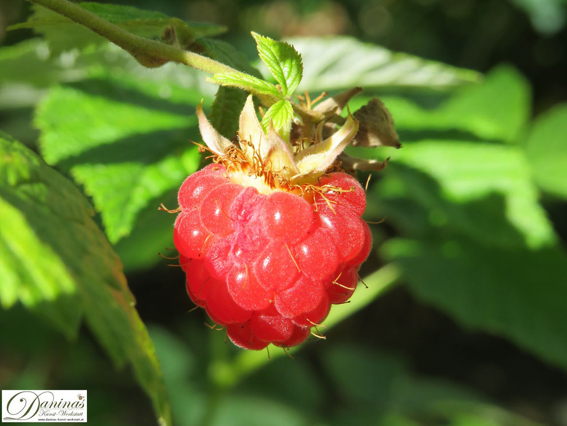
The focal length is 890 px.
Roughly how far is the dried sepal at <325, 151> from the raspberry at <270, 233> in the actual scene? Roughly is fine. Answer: 0.01 m.
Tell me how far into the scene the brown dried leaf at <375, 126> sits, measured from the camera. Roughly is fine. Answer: 0.08 m.
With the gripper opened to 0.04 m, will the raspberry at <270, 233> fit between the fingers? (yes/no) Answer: Yes.
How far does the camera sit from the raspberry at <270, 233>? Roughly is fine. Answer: 0.07 m.
